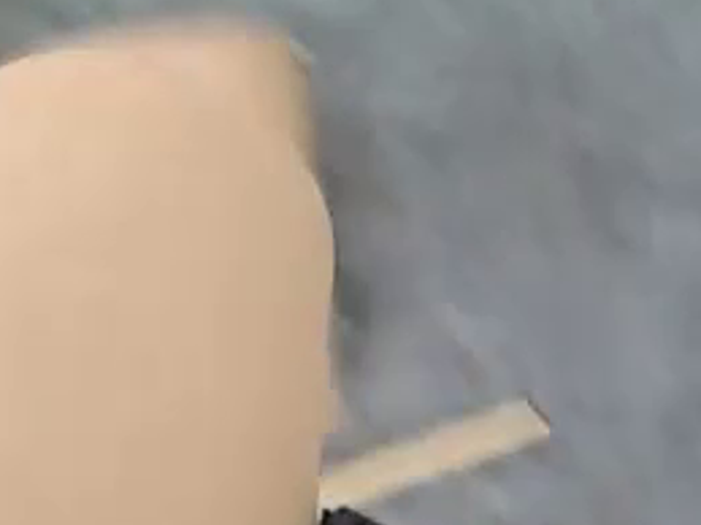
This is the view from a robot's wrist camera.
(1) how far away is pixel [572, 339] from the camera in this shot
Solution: 31.0 cm.
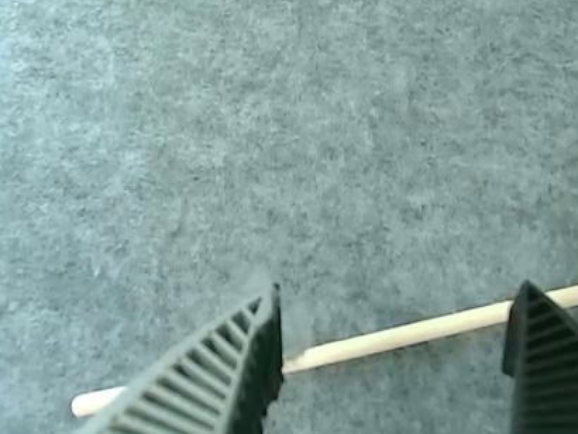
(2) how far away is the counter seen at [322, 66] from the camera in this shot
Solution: 22.4 cm.
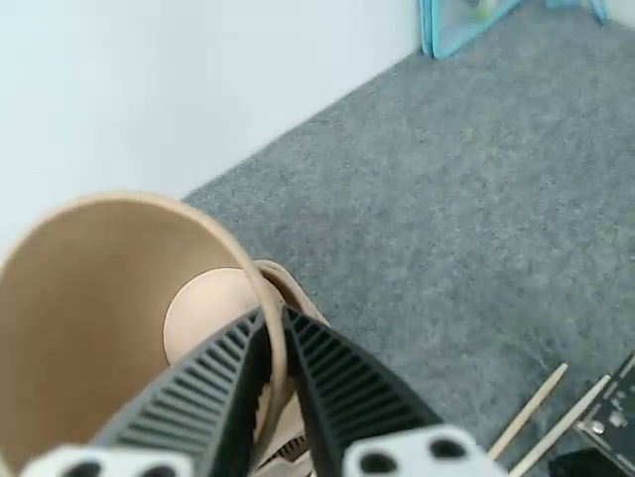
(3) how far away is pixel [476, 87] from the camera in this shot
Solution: 44.0 cm.
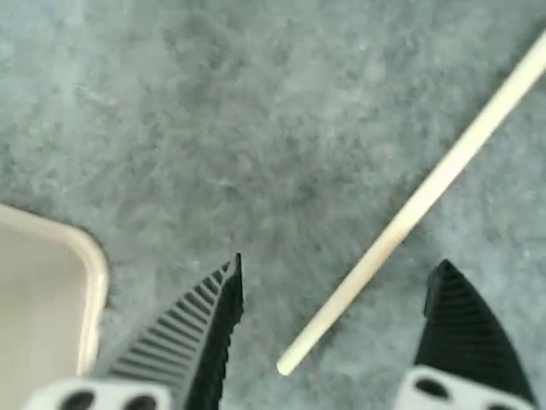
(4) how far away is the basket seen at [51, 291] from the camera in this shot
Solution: 14.8 cm.
